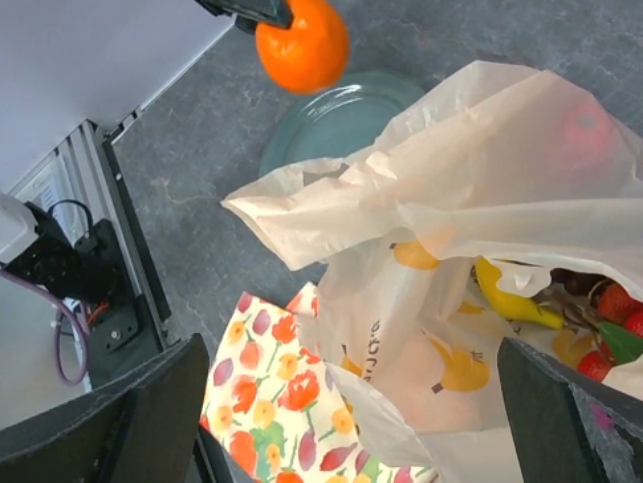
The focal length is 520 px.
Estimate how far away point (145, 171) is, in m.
0.74
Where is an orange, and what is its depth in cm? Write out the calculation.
Location: (304, 59)
Endpoints: (271, 77), (337, 12)
Span in the image = sqrt((337 - 271)^2 + (77 - 12)^2) = 93 px
Real span: about 7.7 cm
Distance from the camera = focal length * real span / span in the image = 520 * 7.7 / 93 = 43.1 cm
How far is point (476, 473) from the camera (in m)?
0.23
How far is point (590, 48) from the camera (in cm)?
50.0
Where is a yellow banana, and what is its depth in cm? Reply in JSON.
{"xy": [516, 308], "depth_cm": 42.5}
